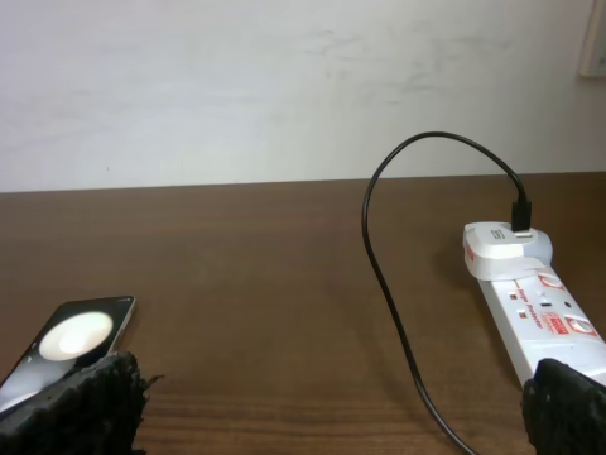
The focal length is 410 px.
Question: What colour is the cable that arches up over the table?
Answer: The cable is black.

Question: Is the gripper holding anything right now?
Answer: No, the gripper doesn't appear to be holding anything.

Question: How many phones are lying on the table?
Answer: There is one phone on the table.

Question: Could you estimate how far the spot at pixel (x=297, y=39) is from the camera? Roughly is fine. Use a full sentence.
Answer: The spot at pixel (x=297, y=39) has a depth from the camera of 53 centimetres.

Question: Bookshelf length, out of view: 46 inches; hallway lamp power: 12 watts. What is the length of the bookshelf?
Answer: The bookshelf is 46 inches long.

